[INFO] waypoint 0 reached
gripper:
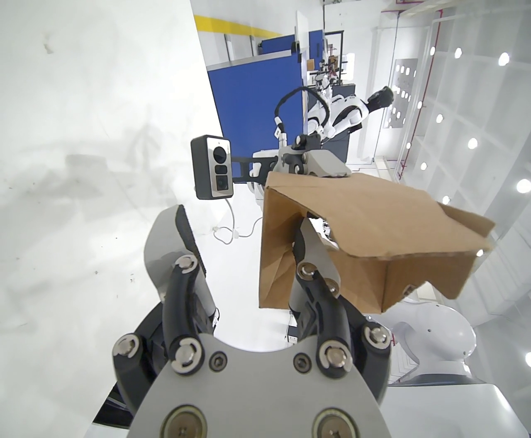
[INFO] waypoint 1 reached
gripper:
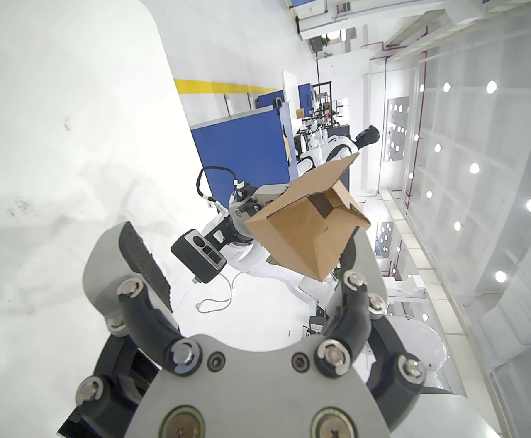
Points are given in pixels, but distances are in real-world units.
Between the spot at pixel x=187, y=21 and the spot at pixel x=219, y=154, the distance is 133.5 centimetres.
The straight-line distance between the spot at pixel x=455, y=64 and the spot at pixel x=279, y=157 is 723.2 centimetres.
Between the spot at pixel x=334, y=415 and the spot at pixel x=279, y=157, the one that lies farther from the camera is the spot at pixel x=279, y=157.
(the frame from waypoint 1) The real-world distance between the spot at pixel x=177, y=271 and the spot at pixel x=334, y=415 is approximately 49.4 centimetres.
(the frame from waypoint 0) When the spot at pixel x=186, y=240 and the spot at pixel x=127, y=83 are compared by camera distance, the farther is the spot at pixel x=127, y=83.
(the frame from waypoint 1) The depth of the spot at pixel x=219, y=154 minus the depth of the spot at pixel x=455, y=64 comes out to -341.9 centimetres.
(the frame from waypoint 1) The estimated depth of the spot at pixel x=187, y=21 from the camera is 149.4 centimetres.
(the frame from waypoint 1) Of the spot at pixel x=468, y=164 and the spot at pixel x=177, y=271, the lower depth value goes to the spot at pixel x=177, y=271.
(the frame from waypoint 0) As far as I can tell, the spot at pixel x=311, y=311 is 8.1 centimetres from the camera.
